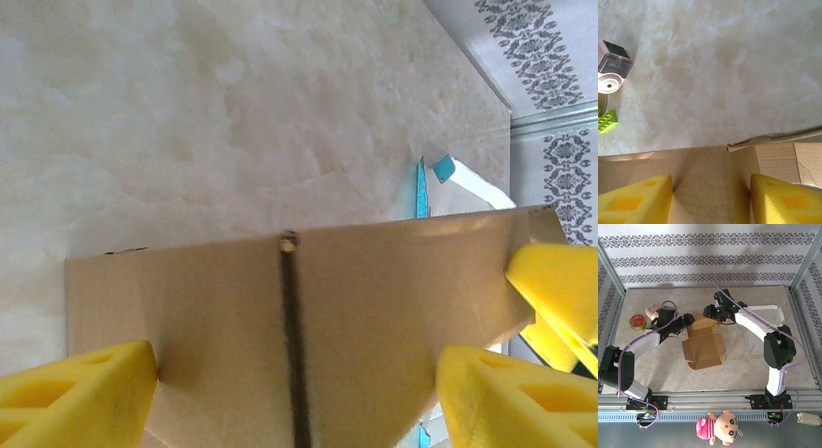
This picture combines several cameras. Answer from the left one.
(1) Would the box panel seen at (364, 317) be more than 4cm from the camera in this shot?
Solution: yes
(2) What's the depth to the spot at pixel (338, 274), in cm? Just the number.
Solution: 7.4
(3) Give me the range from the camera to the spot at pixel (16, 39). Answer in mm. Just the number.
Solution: 159
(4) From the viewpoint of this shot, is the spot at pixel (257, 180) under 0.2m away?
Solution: no
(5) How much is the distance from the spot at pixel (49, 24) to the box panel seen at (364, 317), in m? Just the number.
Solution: 0.193
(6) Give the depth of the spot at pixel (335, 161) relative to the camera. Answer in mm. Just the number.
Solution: 311
